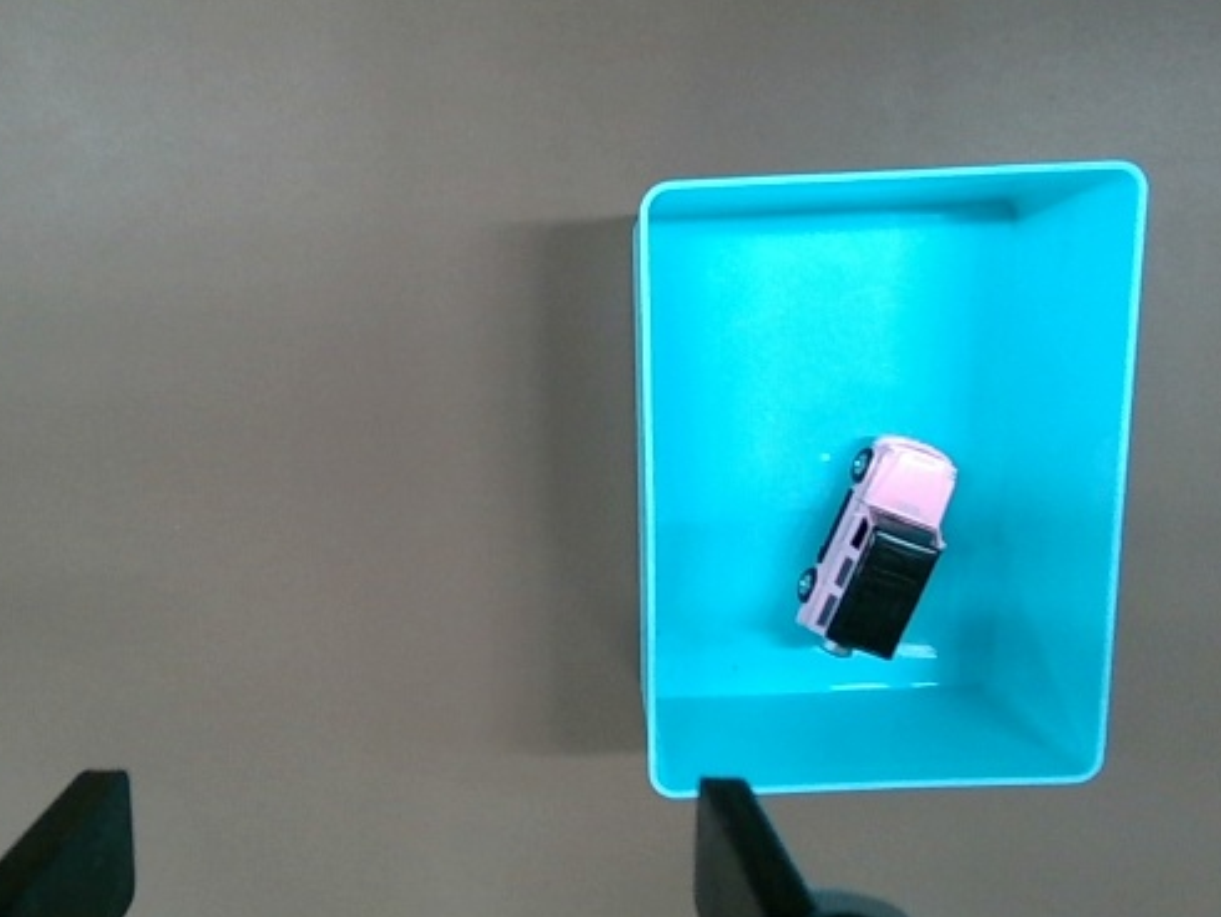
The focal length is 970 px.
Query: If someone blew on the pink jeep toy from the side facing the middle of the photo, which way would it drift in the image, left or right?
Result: right
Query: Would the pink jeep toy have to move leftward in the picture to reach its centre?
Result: yes
